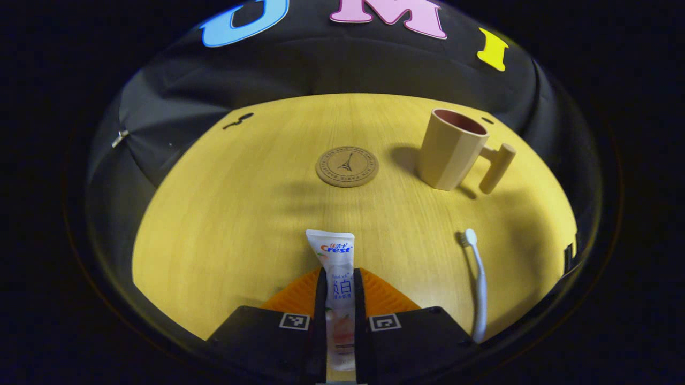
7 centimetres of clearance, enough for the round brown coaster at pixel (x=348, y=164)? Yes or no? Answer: no
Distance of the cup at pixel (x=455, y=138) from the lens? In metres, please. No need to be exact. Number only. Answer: 0.14
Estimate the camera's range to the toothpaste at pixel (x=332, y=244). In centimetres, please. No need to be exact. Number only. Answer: 13
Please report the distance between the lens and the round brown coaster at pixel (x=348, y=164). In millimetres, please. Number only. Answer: 239
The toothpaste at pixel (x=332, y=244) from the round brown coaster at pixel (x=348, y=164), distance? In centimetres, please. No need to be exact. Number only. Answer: 14
